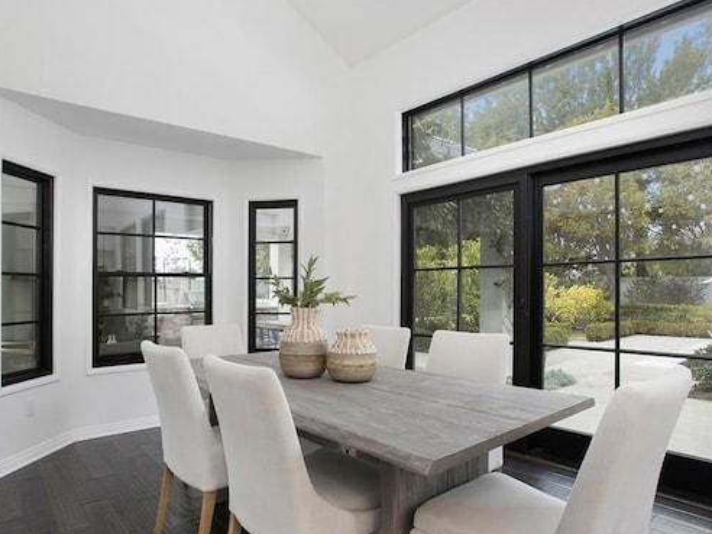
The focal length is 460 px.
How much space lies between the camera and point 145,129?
3.46 metres

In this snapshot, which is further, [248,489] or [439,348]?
[439,348]

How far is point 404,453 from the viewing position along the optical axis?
1.20 metres

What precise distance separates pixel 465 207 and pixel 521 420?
242cm

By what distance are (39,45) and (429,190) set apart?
296 cm

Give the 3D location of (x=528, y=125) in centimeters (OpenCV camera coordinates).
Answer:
(120, -99, 336)

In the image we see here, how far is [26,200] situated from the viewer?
3.14 meters

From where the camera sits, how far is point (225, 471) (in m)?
1.86

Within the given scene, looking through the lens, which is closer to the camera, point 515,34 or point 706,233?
point 706,233

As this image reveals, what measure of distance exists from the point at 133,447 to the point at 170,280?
4.88 ft

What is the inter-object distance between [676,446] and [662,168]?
1.58 meters

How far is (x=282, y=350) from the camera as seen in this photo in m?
2.19

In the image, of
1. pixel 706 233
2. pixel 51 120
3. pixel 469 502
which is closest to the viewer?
pixel 469 502

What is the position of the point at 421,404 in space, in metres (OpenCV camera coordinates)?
(0.24, 0.51, 1.70)

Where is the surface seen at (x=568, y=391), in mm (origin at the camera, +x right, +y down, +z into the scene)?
(1393, 829, 3128)

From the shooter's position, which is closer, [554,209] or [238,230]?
[554,209]

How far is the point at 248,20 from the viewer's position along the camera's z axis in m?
3.92

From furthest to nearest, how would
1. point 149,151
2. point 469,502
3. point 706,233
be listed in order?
point 149,151
point 706,233
point 469,502

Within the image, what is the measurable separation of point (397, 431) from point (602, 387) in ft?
7.12

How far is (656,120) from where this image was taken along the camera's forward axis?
8.90 feet

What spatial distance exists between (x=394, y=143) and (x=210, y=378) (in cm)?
320

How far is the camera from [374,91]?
438 centimetres

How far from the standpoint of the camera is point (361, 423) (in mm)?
1448
